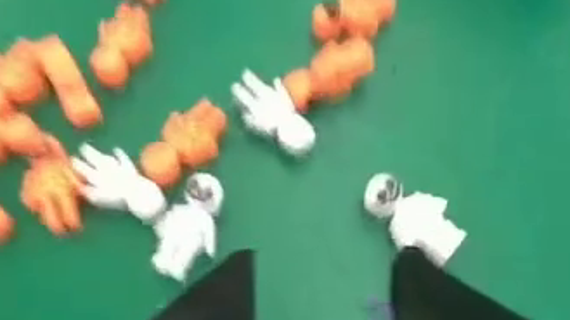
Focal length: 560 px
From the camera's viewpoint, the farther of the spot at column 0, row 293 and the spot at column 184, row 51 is the spot at column 184, row 51.
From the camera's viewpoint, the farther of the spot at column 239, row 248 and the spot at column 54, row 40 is the spot at column 54, row 40.
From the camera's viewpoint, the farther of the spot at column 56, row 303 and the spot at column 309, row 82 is the spot at column 309, row 82.
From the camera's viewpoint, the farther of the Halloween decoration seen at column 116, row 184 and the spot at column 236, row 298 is the Halloween decoration seen at column 116, row 184.
